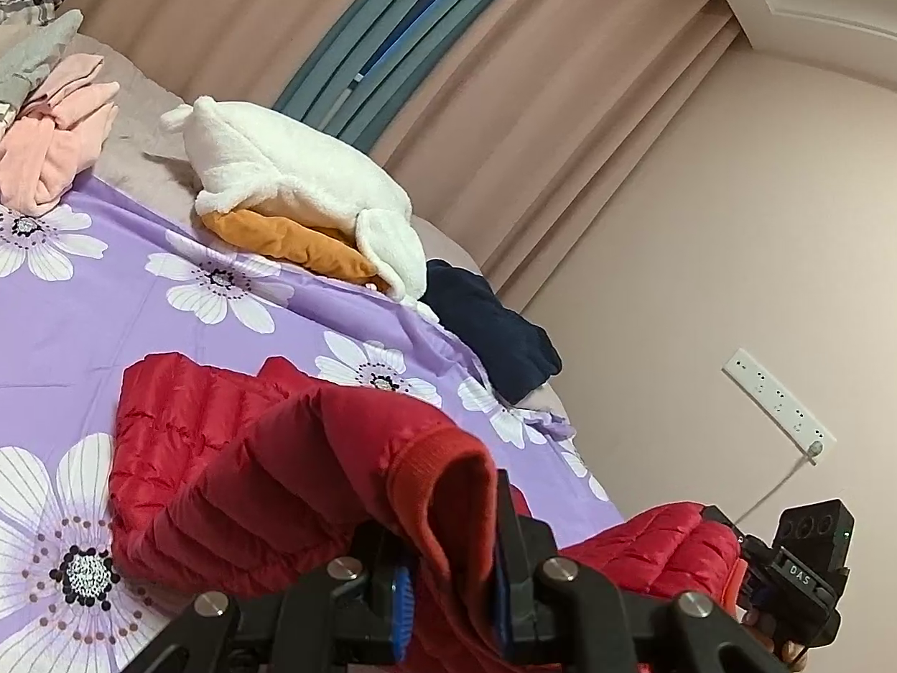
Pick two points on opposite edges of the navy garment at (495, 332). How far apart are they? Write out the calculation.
Real size ≈ 34.0 cm
Endpoints: (438, 259), (540, 389)
Size in the image = sqrt((540 - 438)^2 + (389 - 259)^2) = 165 px
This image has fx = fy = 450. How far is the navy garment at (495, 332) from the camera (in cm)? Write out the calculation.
Distance from the camera = focal length * real size / size in the image = 450 * 34.0 / 165 = 92.7 cm
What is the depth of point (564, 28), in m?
1.21
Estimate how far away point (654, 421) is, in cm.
130.5
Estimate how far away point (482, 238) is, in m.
1.64
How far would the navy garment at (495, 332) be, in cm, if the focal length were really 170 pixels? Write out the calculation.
Distance from the camera = focal length * real size / size in the image = 170 * 34.0 / 165 = 35.0 cm
